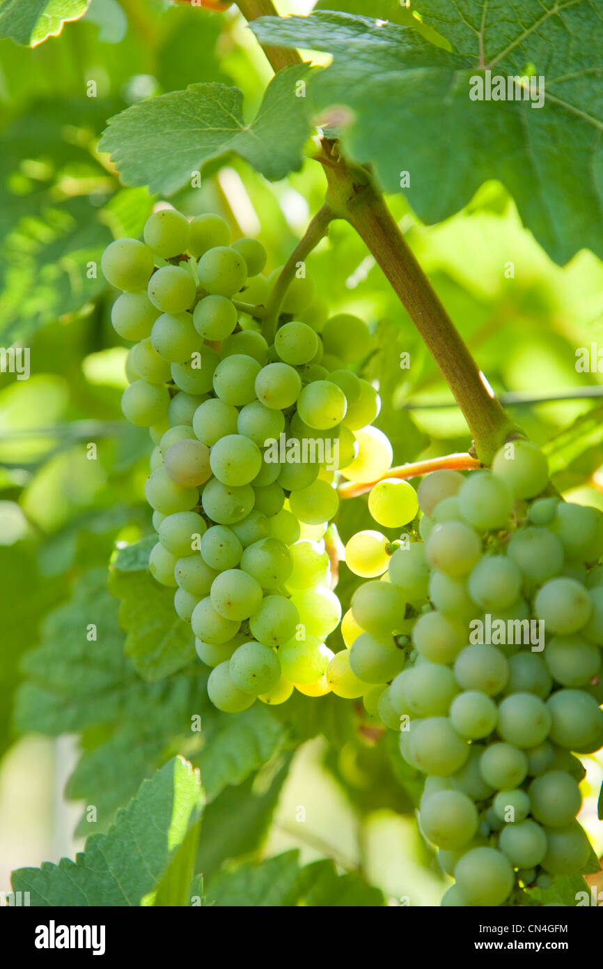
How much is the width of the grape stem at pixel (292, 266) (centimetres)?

0.4

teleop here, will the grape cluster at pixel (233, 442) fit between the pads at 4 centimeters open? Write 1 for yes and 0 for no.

0

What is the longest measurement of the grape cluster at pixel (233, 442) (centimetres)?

13.2

